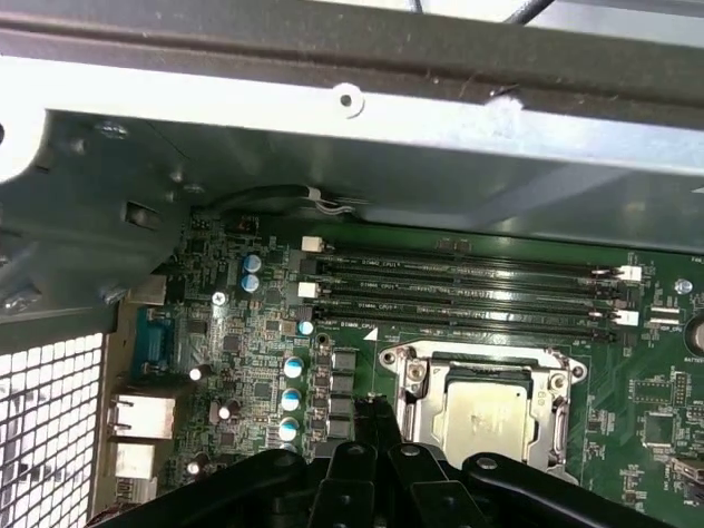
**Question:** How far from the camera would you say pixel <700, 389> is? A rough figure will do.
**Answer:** 22 cm

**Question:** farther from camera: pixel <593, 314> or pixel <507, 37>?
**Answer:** pixel <593, 314>

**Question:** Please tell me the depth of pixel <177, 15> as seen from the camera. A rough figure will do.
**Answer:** 6 cm

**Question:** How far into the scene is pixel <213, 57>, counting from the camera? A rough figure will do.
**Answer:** 6 cm

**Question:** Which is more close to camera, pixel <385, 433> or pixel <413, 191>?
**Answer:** pixel <385, 433>

